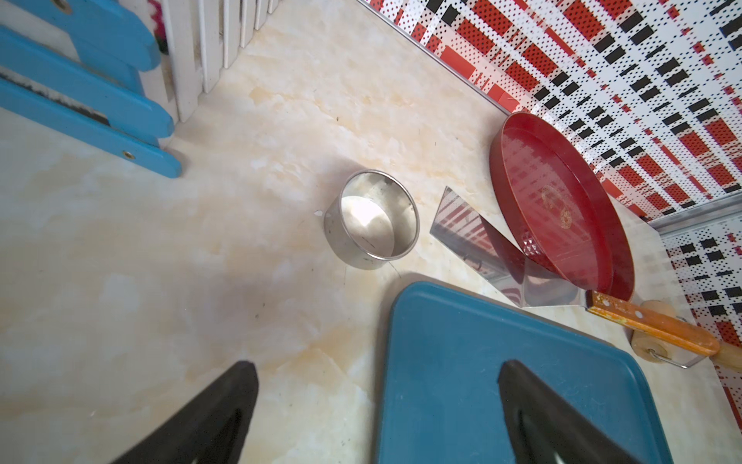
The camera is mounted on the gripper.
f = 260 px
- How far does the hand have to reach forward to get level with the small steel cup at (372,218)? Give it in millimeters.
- Something like 153 millimeters.
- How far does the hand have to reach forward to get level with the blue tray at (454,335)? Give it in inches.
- Around 4.0 inches to go.
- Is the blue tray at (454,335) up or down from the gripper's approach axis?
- Go down.
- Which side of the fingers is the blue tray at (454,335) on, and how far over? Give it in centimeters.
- Around 7.0 centimeters right.
